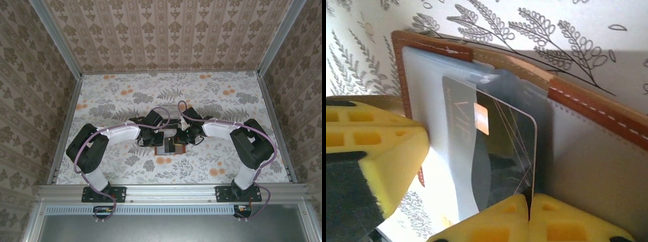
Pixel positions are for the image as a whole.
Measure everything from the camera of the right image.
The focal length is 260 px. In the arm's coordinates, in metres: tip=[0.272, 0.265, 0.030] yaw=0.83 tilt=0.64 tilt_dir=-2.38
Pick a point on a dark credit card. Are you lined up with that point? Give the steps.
Dark credit card: pixel (503, 148)
Where the gripper would land if lowered straight down: (541, 194)
Error right in the picture: about -0.016 m
Error up in the picture: about 0.017 m
Picture right, in the arm's axes = (cos(yaw), sin(yaw)) = (cos(0.83), sin(0.83)) = (0.675, 0.738)
Picture up, in the arm's axes = (-sin(yaw), cos(yaw)) = (-0.738, 0.675)
Move = error right * picture right + error up * picture up = -0.016 * (0.675, 0.738) + 0.017 * (-0.738, 0.675) = (-0.023, 0.000) m
New position = tip + move = (0.272, 0.265) + (-0.023, 0.000) = (0.249, 0.265) m
Distance to move = sqrt((-0.023)^2 + 0.000^2) = 0.023 m
Lined up (within 0.02 m)? 0.023 >= 0.02, so no
